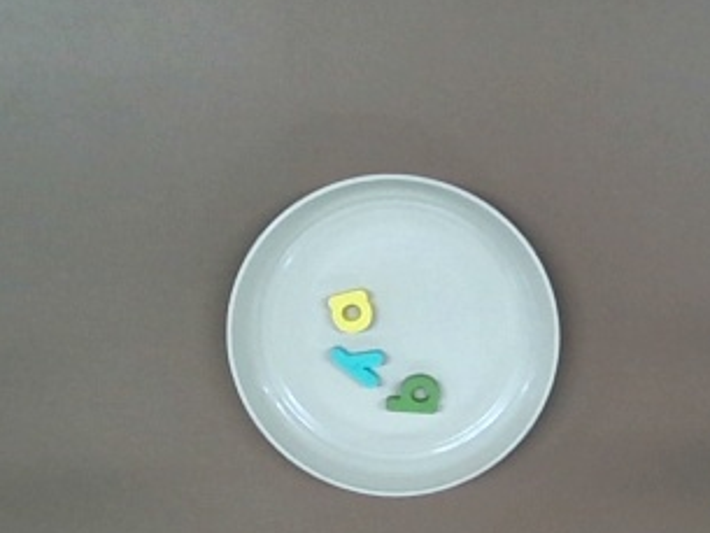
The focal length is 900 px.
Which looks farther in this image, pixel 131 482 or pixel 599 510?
pixel 131 482

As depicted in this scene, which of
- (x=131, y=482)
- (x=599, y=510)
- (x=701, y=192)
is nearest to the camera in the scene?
(x=701, y=192)

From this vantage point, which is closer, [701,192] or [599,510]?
[701,192]

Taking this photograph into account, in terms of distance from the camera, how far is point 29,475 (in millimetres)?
608

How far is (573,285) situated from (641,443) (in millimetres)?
114

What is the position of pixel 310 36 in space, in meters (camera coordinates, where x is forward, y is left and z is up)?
(0.541, 0.023, 0.131)

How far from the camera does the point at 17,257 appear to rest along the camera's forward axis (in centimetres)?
58.4

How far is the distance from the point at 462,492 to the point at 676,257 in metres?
0.20

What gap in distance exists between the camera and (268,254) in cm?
54.5

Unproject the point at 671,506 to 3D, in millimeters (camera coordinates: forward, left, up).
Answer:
(558, -207, -157)

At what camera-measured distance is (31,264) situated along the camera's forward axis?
1.915ft

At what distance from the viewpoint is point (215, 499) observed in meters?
0.60

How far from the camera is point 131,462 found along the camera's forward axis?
23.57 inches

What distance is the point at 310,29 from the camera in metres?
0.54

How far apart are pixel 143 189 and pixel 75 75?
73mm

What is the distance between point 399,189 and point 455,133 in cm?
4.8

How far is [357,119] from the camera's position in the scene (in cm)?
54.6

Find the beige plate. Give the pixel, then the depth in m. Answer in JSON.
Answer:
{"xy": [457, 266], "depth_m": 0.546}
